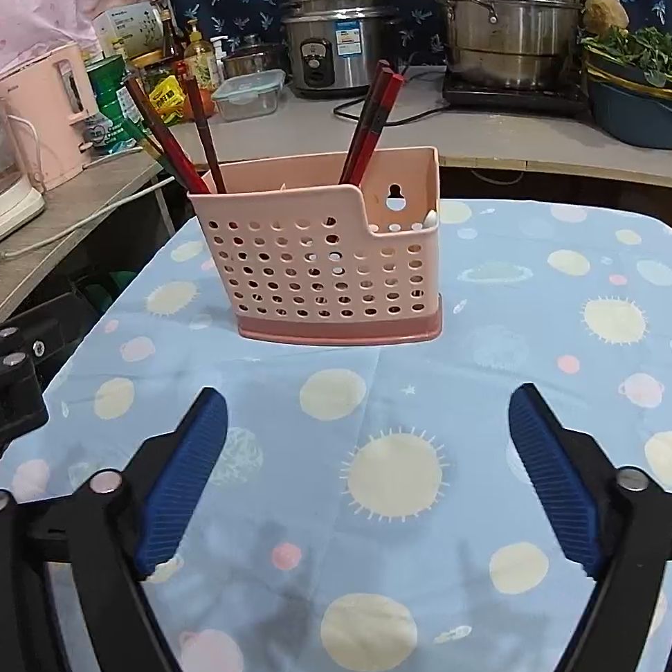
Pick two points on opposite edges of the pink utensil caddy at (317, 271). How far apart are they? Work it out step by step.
Physical span ≈ 15.8 cm
Edge pixels: (313, 155), (320, 344)
Apparent span = √((320 − 313)² + (344 − 155)²) = 189 px
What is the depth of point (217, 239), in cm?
32.5
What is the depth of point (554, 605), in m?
0.174
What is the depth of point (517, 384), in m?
0.305
